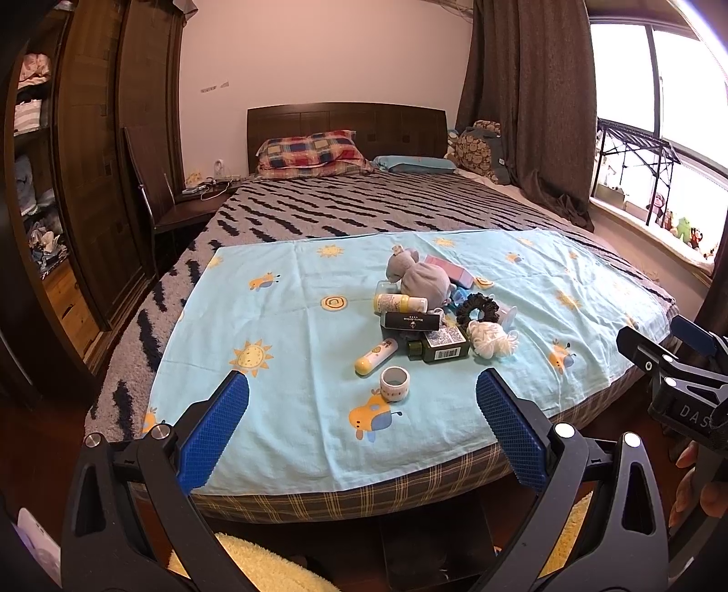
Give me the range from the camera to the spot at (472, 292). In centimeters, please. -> Approximately 49.0 centimeters
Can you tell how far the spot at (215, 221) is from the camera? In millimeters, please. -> Approximately 853 millimeters
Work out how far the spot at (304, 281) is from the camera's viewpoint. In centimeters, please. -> Approximately 52.0 centimeters
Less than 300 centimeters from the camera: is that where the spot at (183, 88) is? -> Yes
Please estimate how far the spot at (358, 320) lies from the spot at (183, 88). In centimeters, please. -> Approximately 218.9 centimeters
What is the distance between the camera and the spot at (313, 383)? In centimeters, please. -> Approximately 31.8 centimeters
